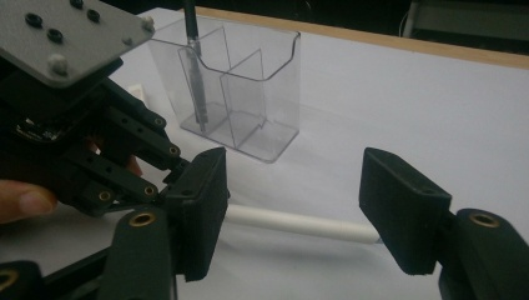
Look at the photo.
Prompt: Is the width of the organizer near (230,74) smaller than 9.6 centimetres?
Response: no

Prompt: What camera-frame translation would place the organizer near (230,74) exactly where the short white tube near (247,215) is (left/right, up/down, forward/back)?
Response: right 1.5 centimetres, down 10.1 centimetres and back 2.9 centimetres

